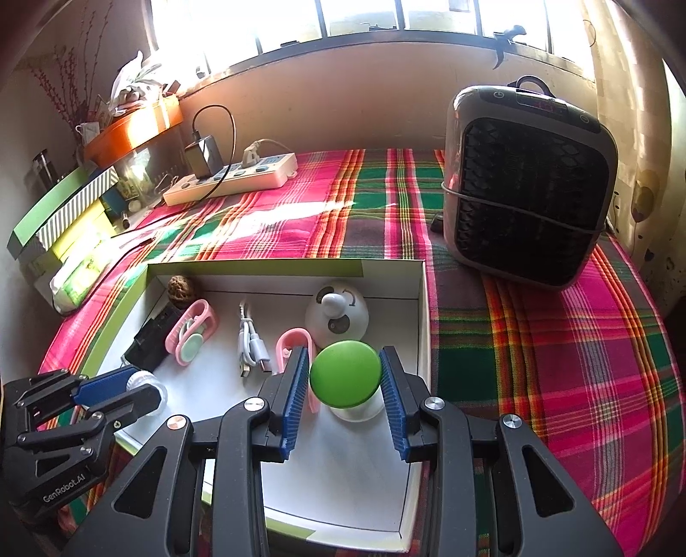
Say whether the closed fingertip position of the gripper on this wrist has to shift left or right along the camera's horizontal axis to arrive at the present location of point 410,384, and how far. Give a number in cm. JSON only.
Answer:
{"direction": "right", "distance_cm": 2.4}

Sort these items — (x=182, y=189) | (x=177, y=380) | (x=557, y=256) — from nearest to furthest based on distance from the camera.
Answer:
1. (x=557, y=256)
2. (x=177, y=380)
3. (x=182, y=189)

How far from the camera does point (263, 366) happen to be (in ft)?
0.484

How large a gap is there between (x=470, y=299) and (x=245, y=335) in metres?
0.150

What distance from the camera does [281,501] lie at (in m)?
0.098

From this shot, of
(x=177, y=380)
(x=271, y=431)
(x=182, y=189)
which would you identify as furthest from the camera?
(x=182, y=189)

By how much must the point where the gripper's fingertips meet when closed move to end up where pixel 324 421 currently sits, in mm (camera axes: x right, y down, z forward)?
(-10, 35, -2)

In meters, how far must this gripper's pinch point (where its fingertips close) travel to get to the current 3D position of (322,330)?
0.026

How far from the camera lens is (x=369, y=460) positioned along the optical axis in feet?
0.359

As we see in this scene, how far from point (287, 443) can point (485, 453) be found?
6.2 cm

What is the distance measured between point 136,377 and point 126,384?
0.015 m

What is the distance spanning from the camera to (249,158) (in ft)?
1.160

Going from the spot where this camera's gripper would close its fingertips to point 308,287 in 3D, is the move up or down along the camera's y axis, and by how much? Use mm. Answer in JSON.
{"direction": "up", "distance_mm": 37}

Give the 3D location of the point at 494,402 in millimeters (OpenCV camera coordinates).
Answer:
(84, 63, 117)

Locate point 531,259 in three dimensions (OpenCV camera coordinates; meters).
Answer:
(0.125, -0.018, 0.139)

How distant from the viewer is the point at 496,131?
0.106 metres

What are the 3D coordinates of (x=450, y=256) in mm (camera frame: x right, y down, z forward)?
(87, -25, 195)

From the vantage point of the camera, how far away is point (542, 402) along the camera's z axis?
10.8 centimetres

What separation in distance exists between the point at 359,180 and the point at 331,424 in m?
0.285

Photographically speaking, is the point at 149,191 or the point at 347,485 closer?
the point at 347,485

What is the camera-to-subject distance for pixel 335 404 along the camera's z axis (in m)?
0.102

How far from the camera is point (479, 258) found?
16.4 cm

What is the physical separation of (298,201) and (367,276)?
0.580 feet

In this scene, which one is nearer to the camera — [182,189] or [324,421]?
[324,421]

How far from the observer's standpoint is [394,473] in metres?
0.103

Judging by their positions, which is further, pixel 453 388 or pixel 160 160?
pixel 160 160

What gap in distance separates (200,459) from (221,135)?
62.1cm
